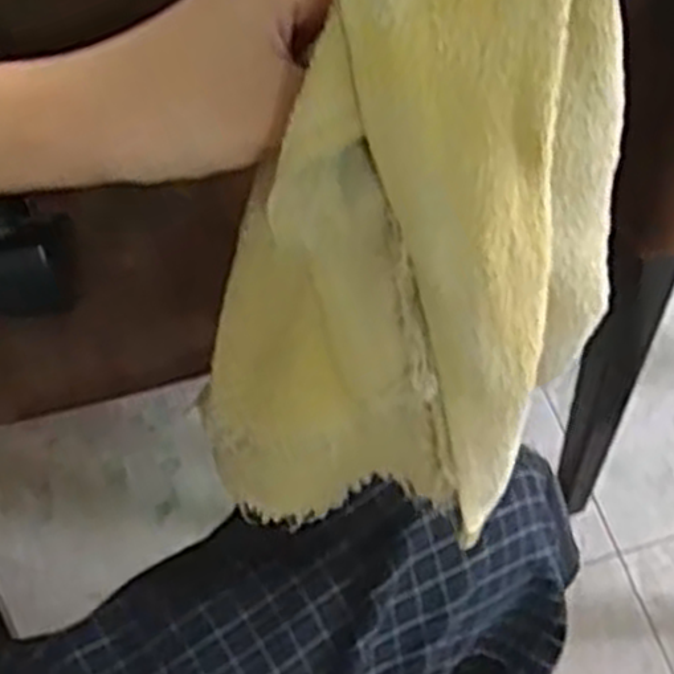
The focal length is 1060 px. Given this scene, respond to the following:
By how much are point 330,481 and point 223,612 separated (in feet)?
0.24

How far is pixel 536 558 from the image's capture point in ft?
1.60

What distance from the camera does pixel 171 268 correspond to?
0.56 meters

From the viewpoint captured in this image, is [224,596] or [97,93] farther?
[224,596]

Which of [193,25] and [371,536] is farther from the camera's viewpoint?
[371,536]

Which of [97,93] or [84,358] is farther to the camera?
[84,358]

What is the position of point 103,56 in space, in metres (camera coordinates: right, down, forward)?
(-0.071, -0.085, 0.317)

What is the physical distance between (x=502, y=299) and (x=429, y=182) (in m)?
0.05

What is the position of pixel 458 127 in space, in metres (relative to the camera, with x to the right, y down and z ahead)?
(0.031, -0.053, 0.269)

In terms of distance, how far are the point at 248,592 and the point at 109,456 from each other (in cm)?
59.7

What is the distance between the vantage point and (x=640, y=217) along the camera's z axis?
2.327ft

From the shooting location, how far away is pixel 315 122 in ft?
0.91

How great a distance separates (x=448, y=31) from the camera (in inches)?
10.35

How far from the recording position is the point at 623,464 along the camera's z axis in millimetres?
1052

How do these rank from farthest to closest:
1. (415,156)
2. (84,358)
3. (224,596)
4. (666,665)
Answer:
(666,665) > (84,358) > (224,596) > (415,156)

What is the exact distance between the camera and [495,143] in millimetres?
272

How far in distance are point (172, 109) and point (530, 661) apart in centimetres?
35.1

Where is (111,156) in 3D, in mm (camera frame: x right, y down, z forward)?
(-69, -55, 318)

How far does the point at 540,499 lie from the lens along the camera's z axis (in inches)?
19.79

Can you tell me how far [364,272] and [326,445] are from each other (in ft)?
0.28

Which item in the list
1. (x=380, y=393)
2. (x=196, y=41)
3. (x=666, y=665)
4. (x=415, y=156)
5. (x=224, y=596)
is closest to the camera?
(x=415, y=156)

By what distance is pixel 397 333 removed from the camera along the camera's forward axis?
32.9cm

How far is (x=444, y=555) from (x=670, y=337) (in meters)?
0.74
